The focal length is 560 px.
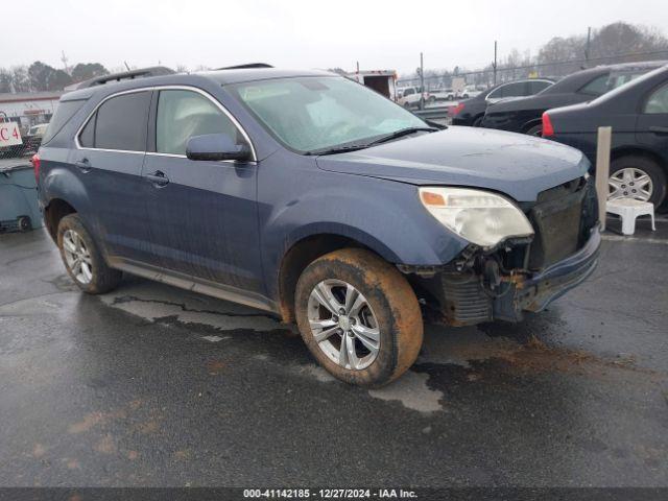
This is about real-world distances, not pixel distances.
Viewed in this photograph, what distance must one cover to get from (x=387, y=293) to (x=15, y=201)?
25.9ft

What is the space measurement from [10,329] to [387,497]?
145 inches

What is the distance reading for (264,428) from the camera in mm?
2910

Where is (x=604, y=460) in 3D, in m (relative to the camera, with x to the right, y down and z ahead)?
(1.20, 0.93, 2.47)

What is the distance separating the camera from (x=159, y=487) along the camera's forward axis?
2516 mm

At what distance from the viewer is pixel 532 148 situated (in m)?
3.39

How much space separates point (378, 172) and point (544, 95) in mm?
7395

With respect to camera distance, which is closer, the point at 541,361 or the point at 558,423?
the point at 558,423

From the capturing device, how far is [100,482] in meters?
2.58

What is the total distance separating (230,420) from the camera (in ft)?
9.87

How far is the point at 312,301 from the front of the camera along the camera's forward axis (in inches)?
128

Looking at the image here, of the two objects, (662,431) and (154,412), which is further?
(154,412)

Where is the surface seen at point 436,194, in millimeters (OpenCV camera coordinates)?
(509, -276, 2766)

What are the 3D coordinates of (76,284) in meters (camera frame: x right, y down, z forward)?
(-2.45, 0.32, 5.33)

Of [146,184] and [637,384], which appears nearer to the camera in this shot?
[637,384]

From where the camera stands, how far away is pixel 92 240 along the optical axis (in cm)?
484

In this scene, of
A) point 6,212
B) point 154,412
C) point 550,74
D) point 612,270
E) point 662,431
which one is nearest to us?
point 662,431

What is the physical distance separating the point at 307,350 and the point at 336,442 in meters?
1.06

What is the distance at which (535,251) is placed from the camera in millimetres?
2957

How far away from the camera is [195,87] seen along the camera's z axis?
3797mm

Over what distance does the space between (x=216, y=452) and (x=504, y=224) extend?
180 centimetres

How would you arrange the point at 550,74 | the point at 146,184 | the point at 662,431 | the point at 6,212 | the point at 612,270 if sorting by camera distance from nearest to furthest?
the point at 662,431 → the point at 146,184 → the point at 612,270 → the point at 6,212 → the point at 550,74

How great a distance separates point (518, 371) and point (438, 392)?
53 centimetres
